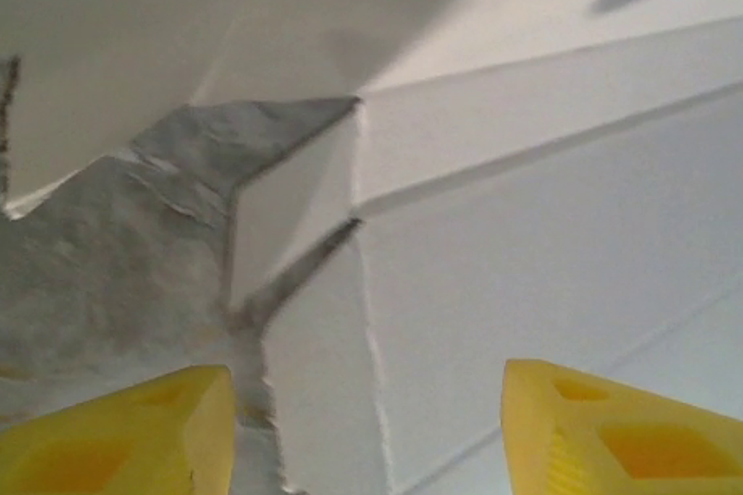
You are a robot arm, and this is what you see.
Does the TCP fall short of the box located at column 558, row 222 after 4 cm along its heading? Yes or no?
yes
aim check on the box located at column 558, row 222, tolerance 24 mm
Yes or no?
no
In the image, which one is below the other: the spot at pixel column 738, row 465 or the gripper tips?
the spot at pixel column 738, row 465
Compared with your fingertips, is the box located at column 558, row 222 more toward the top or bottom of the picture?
top
